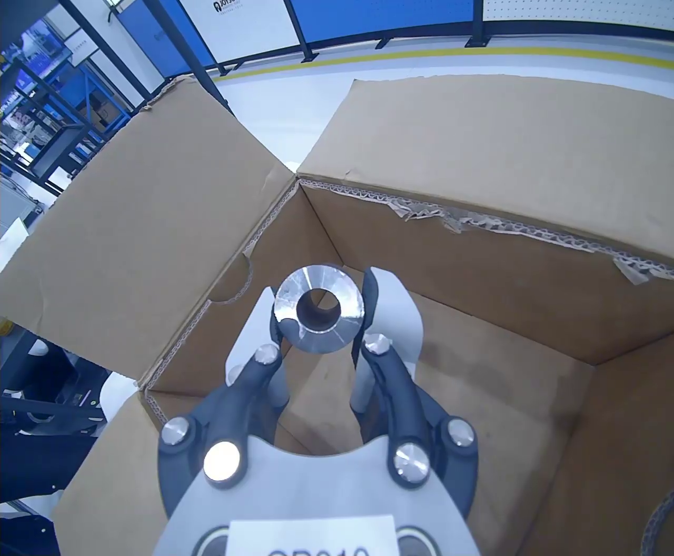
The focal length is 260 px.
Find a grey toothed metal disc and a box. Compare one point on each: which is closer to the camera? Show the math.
Grey toothed metal disc: pixel (312, 329), depth ≈ 10.5 cm
Box: pixel (520, 203), depth ≈ 14.5 cm
Depths: 10.5 < 14.5
Answer: grey toothed metal disc
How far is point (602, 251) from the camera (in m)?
0.123
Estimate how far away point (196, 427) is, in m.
0.069
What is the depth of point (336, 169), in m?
0.218
